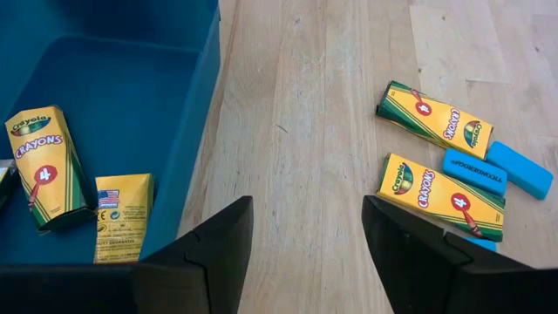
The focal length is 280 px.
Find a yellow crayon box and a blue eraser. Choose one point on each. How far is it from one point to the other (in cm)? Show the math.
Yellow crayon box: pixel (415, 187), depth ≈ 22.2 cm
Blue eraser: pixel (529, 175), depth ≈ 23.2 cm
Offset in the image plane ≈ 10.0 cm
Depth offset = 23.2 − 22.2 = 1.0 cm
Total distance = √(offset in the image plane² + depth offset²) = √(10.0² + 1.0²) = 10.0 cm
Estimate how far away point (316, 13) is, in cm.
30.3
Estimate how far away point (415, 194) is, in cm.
21.9
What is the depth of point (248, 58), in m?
0.28
